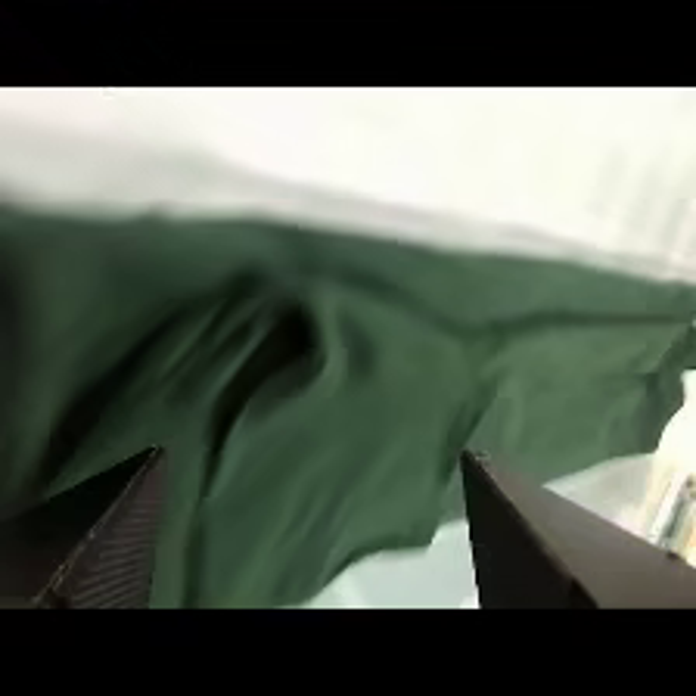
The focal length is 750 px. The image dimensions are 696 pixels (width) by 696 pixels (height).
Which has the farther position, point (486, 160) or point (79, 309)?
point (486, 160)

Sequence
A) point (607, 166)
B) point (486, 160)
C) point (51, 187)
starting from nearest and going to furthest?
point (51, 187) < point (486, 160) < point (607, 166)

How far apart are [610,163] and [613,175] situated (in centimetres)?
1.2

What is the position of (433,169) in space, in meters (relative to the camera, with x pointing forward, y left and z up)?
(0.304, -0.044, 0.078)

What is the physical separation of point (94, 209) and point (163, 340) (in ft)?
0.161

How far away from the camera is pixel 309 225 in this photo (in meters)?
0.265

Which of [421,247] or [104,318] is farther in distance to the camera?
[421,247]

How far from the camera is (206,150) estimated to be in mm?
222

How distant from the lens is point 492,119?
0.320 m

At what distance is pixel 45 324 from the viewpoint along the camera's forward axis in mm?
202

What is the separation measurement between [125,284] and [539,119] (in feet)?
0.735

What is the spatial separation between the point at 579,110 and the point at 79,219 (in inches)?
10.79

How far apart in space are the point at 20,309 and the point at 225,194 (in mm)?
73

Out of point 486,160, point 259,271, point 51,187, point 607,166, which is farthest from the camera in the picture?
point 607,166

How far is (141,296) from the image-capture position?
22.3cm

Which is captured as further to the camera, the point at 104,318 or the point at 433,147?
the point at 433,147

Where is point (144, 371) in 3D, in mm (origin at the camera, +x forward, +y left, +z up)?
(234, 56, -4)

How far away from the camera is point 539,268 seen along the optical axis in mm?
410

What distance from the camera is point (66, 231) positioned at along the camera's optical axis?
7.80 inches

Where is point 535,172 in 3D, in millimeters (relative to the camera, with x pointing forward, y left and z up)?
(366, -104, 92)

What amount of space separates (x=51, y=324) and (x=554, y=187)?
0.914 feet

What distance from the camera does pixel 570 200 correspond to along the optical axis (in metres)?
0.407

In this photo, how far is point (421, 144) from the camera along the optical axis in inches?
11.49
